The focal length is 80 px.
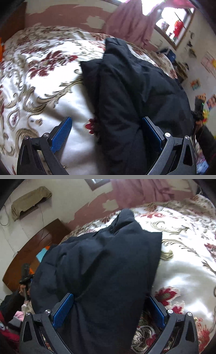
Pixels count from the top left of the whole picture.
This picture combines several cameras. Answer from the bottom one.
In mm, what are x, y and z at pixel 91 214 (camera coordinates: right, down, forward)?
(-255, -822, 1016)

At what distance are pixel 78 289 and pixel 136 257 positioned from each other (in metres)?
0.089

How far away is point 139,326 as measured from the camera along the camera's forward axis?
79 millimetres

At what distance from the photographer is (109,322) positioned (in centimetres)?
7.9

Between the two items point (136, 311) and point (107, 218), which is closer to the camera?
point (136, 311)

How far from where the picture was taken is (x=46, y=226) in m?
0.977

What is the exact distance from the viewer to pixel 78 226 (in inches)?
50.19

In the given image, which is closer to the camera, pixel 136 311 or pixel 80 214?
pixel 136 311

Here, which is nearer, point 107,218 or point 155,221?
point 155,221

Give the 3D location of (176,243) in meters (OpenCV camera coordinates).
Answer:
(0.121, -0.048, 0.107)

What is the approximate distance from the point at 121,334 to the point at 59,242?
4.967ft

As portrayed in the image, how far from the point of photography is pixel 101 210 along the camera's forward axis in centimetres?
91.1

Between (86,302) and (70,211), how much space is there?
151.6cm

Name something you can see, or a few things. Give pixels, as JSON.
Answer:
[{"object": "dark wooden headboard", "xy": [33, 248]}]

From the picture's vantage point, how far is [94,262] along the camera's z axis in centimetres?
11.0

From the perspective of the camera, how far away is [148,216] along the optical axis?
0.690 feet

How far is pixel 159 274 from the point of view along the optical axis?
0.322 feet

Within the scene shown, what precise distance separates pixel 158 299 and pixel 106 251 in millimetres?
93
